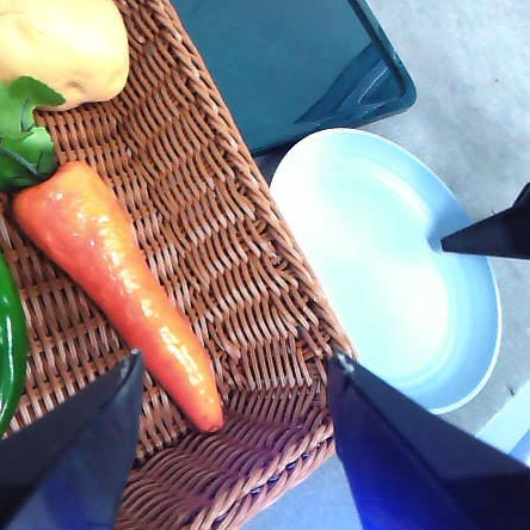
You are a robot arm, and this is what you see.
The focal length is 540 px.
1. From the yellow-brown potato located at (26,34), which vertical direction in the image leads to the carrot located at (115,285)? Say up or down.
Down.
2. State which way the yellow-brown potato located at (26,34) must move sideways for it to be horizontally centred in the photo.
Right.
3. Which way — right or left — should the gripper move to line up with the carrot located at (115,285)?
Left.
